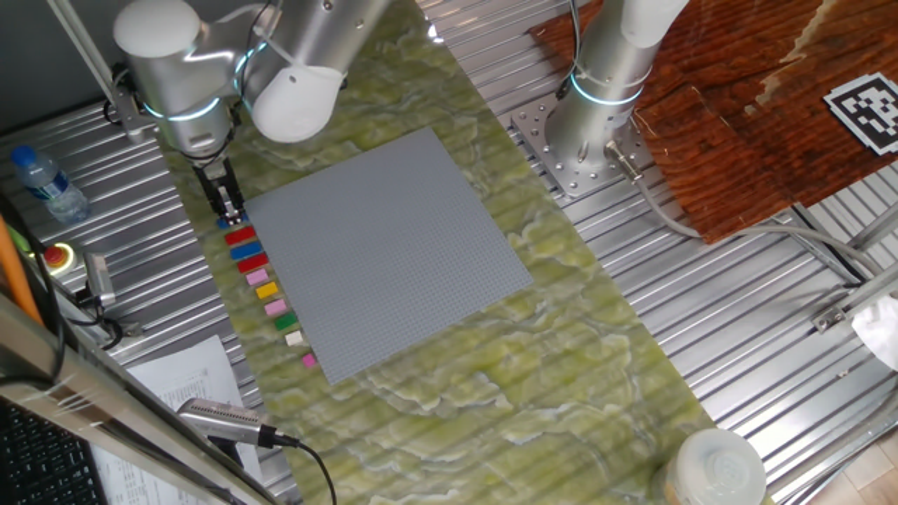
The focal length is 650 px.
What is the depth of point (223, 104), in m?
0.88
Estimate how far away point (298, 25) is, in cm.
71.2
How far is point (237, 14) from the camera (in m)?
0.79
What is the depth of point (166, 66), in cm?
76.3
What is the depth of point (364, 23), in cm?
71.0
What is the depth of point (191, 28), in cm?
74.8
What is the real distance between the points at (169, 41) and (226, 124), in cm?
17.6
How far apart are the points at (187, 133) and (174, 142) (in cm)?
3.8
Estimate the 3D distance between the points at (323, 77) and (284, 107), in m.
0.06
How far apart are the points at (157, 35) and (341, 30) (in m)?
0.21
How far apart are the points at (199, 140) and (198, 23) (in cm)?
18.1
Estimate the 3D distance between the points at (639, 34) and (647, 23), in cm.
2.3
